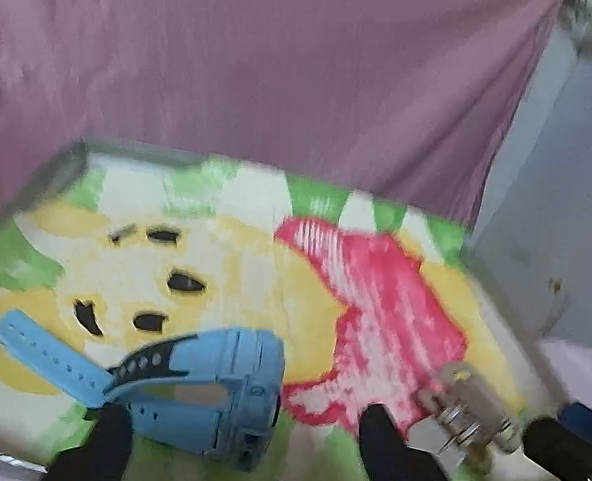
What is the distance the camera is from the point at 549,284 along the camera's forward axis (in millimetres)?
1138

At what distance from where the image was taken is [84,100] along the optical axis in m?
0.73

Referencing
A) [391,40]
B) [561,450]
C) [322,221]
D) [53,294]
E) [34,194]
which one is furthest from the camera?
[391,40]

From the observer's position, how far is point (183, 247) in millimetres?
262

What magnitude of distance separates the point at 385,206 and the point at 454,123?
0.81 metres

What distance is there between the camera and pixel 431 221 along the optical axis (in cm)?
37.2

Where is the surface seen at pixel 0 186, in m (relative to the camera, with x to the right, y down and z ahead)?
(-0.480, -0.108, 0.572)

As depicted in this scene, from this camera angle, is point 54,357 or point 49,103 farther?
point 49,103

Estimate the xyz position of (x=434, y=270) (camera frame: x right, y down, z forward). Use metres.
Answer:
(0.119, 0.023, 0.348)

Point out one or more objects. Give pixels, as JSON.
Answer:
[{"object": "blue watch", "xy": [211, 394]}]

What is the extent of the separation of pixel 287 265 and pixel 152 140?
2.164ft

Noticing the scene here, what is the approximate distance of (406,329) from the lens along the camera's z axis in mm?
284

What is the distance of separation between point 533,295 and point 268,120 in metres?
0.95

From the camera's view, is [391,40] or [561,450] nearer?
[561,450]

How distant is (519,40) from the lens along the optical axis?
3.071 feet

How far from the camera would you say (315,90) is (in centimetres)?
91.2

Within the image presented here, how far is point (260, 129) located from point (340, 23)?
306 millimetres

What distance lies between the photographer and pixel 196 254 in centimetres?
26.1
